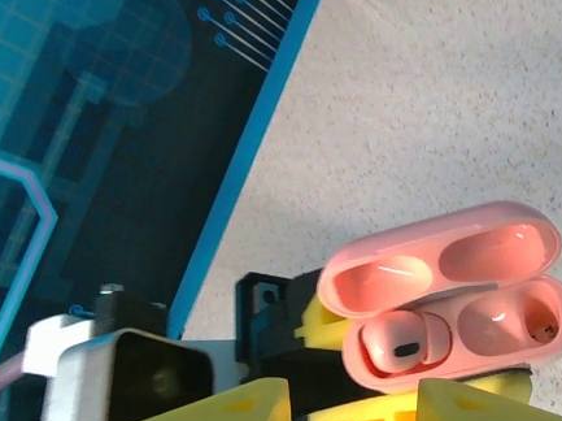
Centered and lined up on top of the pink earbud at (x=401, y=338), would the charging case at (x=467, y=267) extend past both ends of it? yes
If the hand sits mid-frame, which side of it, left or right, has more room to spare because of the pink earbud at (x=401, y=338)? left
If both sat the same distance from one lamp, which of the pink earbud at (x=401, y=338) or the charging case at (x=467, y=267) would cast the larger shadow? the charging case
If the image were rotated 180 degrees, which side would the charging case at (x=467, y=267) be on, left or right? left
